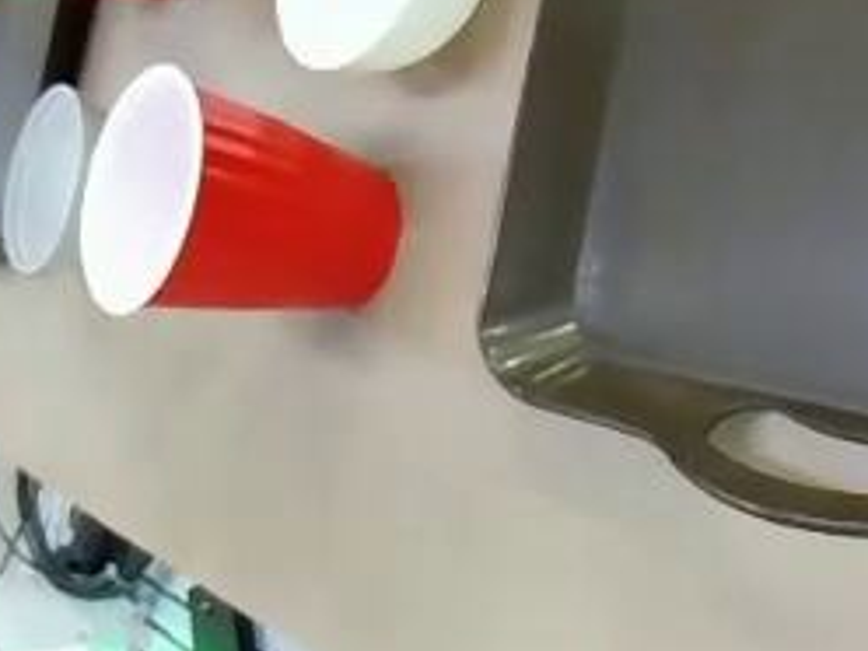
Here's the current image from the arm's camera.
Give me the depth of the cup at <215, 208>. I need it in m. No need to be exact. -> 0.46 m
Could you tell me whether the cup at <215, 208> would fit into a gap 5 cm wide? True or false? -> False
